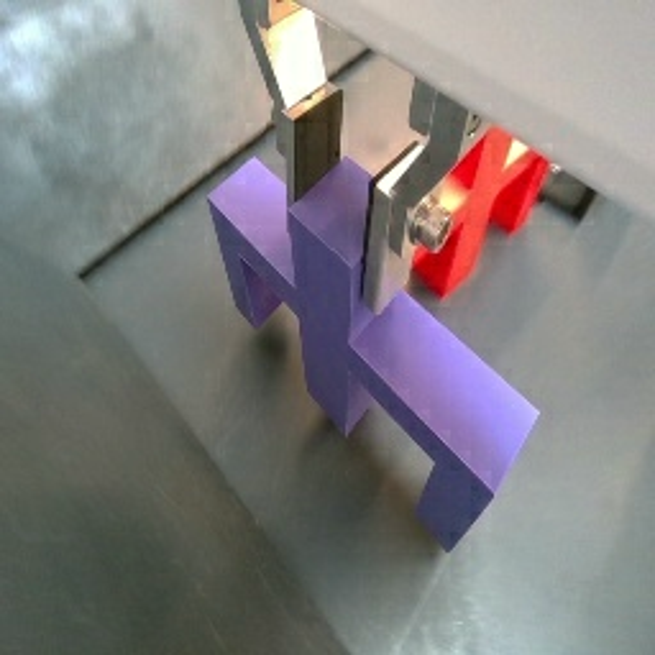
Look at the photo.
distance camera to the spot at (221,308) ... 268 mm
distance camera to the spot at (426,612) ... 187 mm
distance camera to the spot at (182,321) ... 264 mm
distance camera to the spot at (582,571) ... 193 mm
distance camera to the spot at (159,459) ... 191 mm
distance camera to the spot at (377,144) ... 342 mm
